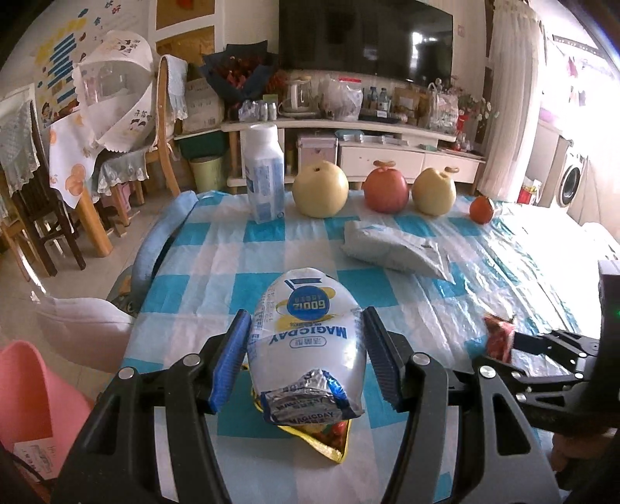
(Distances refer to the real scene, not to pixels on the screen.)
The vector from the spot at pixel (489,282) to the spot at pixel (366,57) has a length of 152.3 centimeters.
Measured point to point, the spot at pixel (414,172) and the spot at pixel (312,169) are 129.4 centimeters apart.
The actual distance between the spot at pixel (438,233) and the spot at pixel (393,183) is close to 10.2 centimeters.
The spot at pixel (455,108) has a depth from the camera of 110.6 centimeters.
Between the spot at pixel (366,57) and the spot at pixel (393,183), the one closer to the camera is the spot at pixel (393,183).
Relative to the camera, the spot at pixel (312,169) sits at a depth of 31.8 centimeters.
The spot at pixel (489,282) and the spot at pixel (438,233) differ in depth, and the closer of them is the spot at pixel (489,282).
